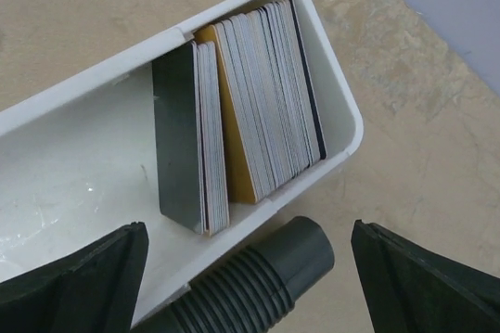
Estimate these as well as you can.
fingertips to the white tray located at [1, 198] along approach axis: 0.037 meters
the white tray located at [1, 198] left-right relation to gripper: left
